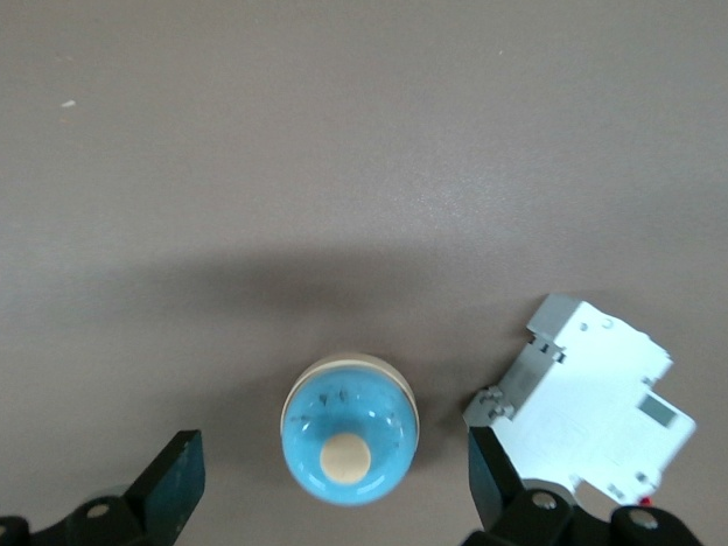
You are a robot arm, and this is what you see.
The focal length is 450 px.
whats closer to the camera the white breaker @ column 583, row 412 or the surface at column 331, row 54

the white breaker @ column 583, row 412

From the camera's viewpoint, is the surface at column 166, row 460 closer in than the surface at column 404, row 29? Reply YES or NO.

YES

Guess how far the surface at column 489, row 216 is from the lens.

about 206 mm

Give me the depth of the surface at column 284, row 336.

about 213 mm

Judging from the image, how far is the surface at column 284, row 336 from the white breaker @ column 583, row 412?

about 132 mm

what's the real distance the surface at column 546, row 250 to the surface at column 489, row 216

about 30 mm

Give the depth of the surface at column 546, row 250 relative to the camera.

about 206 mm

Could you estimate how far the surface at column 56, row 32 is from the camera?

about 208 mm

